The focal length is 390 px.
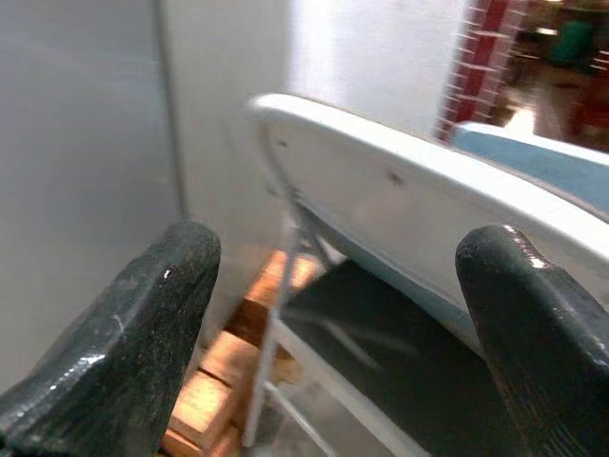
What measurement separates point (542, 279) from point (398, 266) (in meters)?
0.364

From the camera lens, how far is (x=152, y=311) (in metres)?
0.065

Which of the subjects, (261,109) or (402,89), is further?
(402,89)

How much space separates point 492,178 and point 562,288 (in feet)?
0.576

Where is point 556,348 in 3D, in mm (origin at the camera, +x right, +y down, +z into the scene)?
(43, 21, 64)

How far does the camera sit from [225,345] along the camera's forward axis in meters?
0.786

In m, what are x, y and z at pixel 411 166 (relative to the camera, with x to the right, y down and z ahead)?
(0.077, -0.041, 0.270)

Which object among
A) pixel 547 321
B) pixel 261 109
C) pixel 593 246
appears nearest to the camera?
pixel 547 321

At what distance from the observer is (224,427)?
2.501 feet

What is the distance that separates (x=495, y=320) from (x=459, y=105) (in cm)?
71.6

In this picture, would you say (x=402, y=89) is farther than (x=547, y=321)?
Yes

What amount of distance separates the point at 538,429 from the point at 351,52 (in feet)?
2.596

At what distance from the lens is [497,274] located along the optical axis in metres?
0.083

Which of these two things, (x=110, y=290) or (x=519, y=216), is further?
(x=519, y=216)

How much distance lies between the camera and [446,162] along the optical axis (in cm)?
24.6

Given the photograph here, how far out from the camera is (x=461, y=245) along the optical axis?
0.327ft

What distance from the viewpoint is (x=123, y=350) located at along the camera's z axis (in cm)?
5.9

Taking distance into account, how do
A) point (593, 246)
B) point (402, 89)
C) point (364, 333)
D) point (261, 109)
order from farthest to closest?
point (402, 89) > point (364, 333) > point (261, 109) > point (593, 246)

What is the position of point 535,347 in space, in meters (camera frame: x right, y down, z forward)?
(0.043, 0.023, 0.070)

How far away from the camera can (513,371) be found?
0.078 meters

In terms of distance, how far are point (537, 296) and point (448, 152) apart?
0.628ft

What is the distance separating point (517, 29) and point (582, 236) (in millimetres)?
555

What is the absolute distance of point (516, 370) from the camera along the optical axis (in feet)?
0.251
